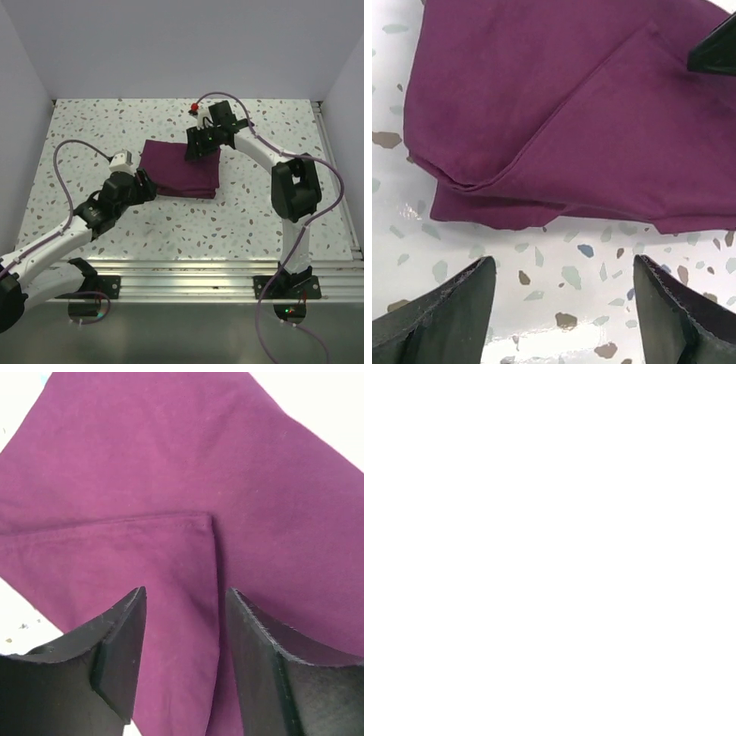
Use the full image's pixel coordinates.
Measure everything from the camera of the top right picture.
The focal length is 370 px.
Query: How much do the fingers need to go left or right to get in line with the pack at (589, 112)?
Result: Estimate: 11 mm to the right.
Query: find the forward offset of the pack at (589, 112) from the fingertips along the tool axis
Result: 123 mm more.
